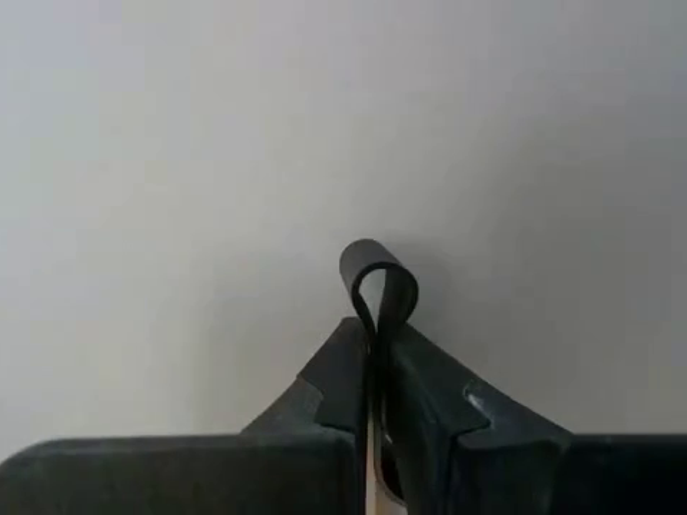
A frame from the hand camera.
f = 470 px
Operator: How far apart are the point at (561, 96) and the point at (604, 183) in real space, point to point? I need it in centimeters.
Robot: 2.3
Operator: How far apart, point to point, are the point at (430, 232) and the point at (611, 99)? I need it in centimeters.
Robot: 5.2
Operator: Guess how far the point at (561, 96) is from the lens. I need it in centimeters.
Robot: 11.2
Operator: Camera distance of the point at (232, 364)? I need it in centimeters.
Robot: 12.9
Operator: If you measured straight from the point at (301, 56) to the point at (232, 364) with a ruler, what would you get? I need it in centimeters.
Robot: 8.4
Operator: I need to know if the point at (604, 183) is closer than 4.8 cm to the camera. (Y/N)
Robot: N
